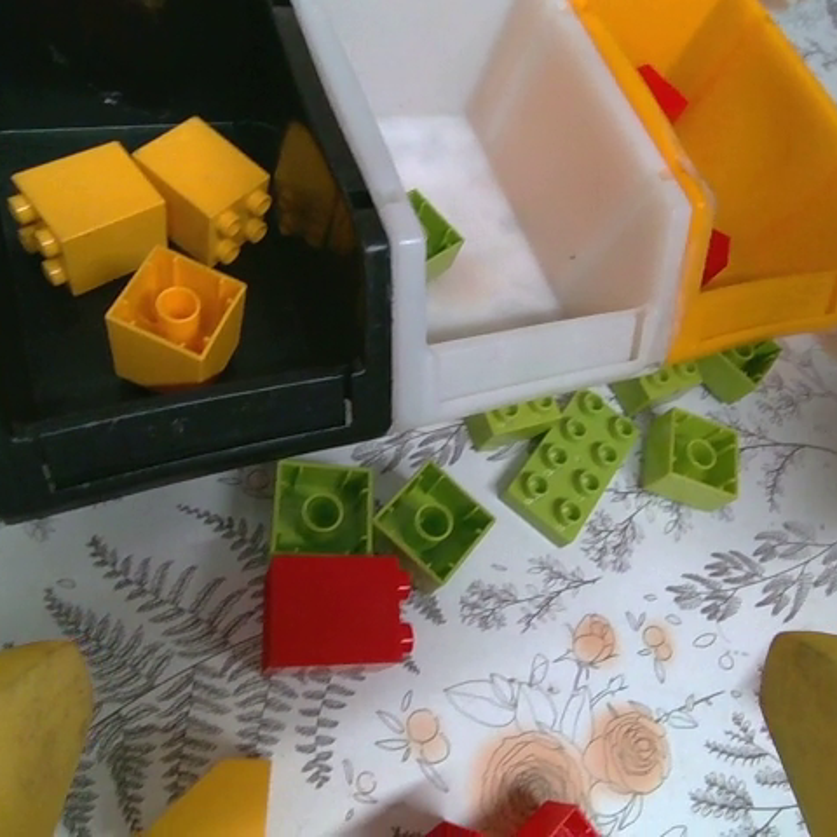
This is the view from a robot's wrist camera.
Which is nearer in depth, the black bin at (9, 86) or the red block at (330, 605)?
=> the red block
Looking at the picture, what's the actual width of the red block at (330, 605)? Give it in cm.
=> About 4.0 cm across.
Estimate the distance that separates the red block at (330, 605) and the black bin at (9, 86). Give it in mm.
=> My estimate is 225 mm.
